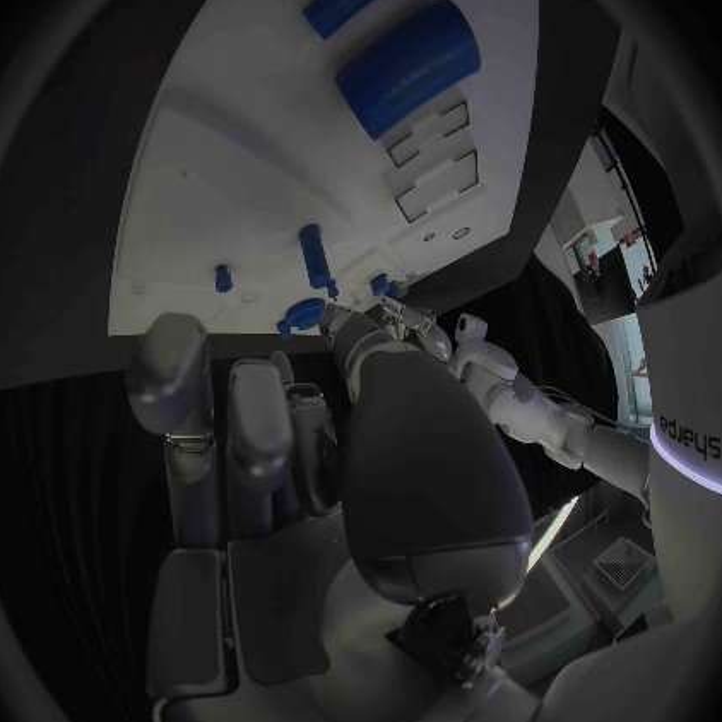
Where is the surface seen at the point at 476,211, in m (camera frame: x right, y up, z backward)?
(0.132, 0.136, -0.225)

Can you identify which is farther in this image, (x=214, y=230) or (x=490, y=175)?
(x=490, y=175)

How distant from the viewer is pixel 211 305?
211 mm

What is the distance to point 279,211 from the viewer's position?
0.436ft

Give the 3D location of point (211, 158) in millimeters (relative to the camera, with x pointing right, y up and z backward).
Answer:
(-68, 78, -79)

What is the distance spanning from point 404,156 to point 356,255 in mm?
127

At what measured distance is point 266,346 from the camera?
1.388 feet

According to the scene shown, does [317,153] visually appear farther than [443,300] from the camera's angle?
No

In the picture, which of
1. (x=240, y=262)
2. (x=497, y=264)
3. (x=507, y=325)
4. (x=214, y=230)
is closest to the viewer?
(x=214, y=230)

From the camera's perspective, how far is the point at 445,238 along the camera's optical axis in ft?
0.887

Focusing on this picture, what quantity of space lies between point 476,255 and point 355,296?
233mm

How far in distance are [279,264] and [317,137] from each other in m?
0.097

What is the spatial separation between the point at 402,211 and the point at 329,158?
70mm

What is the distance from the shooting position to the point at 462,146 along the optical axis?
0.407 ft

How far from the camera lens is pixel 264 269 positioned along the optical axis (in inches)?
7.17

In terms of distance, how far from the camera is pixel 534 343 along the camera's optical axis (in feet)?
3.292

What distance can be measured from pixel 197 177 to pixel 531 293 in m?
1.392

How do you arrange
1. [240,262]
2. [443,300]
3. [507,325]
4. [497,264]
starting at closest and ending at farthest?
[240,262]
[497,264]
[443,300]
[507,325]

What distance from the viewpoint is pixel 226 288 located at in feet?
0.502

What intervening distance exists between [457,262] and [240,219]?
14.48 inches

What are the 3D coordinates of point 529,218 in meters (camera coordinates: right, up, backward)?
(0.267, 0.182, -0.287)

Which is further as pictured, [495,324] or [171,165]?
[495,324]

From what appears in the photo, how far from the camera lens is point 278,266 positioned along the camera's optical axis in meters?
0.188
